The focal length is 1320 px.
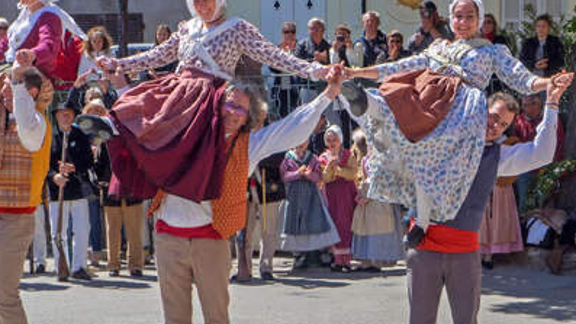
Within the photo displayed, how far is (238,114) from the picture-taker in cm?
744

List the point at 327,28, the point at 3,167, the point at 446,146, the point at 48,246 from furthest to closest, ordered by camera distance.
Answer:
1. the point at 327,28
2. the point at 48,246
3. the point at 3,167
4. the point at 446,146

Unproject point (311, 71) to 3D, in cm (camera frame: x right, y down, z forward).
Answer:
(13, -52, 758)

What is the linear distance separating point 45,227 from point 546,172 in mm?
6211

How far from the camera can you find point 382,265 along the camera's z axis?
52.6 ft

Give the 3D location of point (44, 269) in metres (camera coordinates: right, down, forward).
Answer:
(-2.89, 1.27, 15.83)

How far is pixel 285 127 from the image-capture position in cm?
753

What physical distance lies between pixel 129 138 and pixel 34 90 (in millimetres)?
1167

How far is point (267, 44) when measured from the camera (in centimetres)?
785

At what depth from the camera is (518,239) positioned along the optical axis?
604 inches

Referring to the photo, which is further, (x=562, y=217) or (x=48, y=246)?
(x=48, y=246)

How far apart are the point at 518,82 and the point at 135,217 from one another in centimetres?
916

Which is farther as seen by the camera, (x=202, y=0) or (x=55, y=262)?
(x=55, y=262)

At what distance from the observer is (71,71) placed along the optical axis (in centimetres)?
852

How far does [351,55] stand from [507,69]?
10.7 meters

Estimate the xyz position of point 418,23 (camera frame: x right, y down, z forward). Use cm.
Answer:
(252, -266, 2549)

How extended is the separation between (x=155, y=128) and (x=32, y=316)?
5206 millimetres

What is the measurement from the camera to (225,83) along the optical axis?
24.9 ft

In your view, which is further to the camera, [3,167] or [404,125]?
[3,167]

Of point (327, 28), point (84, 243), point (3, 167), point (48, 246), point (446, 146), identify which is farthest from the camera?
point (327, 28)

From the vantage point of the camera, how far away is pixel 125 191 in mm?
7589

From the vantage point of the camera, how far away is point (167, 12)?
95.6 feet

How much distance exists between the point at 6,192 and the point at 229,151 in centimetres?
166
